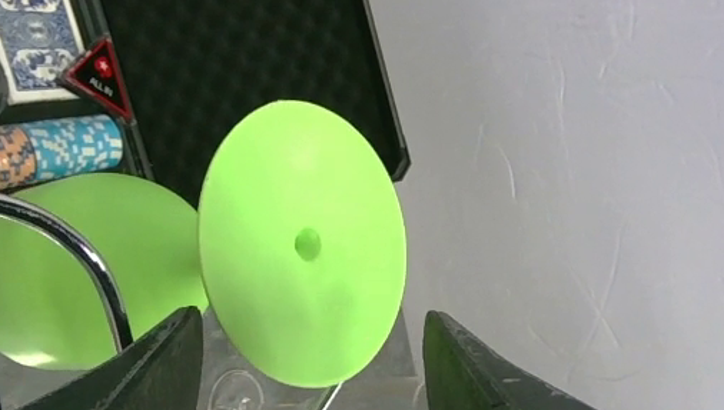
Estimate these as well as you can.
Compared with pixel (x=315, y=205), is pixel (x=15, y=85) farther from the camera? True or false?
True
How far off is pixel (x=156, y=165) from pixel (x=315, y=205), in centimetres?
34.6 cm
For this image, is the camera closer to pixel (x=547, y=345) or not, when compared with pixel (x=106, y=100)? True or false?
False
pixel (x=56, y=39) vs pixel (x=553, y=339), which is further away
Pixel (x=553, y=339)
